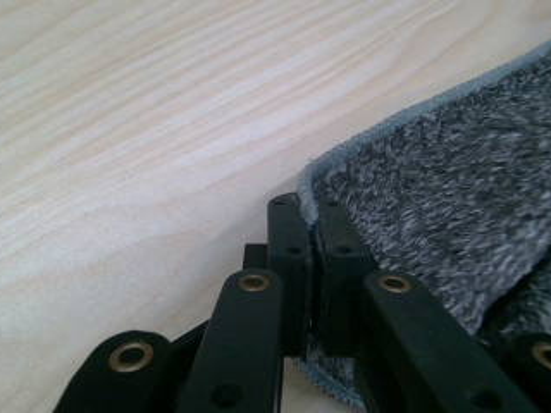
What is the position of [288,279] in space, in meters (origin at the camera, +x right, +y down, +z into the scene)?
(0.003, 0.016, 0.081)

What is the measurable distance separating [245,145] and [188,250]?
4.7 centimetres

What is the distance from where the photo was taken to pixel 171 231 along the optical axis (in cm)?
12.7

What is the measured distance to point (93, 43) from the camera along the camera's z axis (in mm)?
158

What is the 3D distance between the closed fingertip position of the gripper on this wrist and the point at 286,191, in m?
0.026

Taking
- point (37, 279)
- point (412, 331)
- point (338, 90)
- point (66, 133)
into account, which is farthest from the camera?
point (338, 90)

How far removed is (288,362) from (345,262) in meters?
0.035

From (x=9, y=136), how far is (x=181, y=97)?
65mm

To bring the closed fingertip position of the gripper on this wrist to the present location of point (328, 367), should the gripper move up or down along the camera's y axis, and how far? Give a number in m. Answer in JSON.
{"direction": "down", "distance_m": 0.033}

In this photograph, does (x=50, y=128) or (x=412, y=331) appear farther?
(x=50, y=128)

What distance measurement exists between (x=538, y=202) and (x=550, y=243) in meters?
0.014

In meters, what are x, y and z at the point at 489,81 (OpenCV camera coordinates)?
(0.096, -0.056, 0.168)

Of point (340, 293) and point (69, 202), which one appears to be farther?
point (69, 202)

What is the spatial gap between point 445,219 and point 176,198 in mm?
92

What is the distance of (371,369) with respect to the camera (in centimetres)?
7.2

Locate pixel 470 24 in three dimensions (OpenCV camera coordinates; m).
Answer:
(0.099, -0.092, 0.189)

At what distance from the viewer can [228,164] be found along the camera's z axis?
0.460 ft

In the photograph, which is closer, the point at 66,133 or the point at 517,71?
the point at 66,133

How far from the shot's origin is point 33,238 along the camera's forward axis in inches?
4.76

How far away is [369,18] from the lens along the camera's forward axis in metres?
0.183

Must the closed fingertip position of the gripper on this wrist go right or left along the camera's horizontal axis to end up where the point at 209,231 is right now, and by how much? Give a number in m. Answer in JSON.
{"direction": "left", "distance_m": 0.031}

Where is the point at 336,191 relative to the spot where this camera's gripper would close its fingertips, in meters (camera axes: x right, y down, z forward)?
(0.012, -0.011, 0.012)

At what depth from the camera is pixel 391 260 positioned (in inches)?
4.46

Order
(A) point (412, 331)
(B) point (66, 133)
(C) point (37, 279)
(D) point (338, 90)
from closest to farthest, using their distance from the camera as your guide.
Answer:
1. (A) point (412, 331)
2. (C) point (37, 279)
3. (B) point (66, 133)
4. (D) point (338, 90)

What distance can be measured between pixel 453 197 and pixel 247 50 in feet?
0.347

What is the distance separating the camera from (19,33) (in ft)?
0.513

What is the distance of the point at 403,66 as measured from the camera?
0.171 m
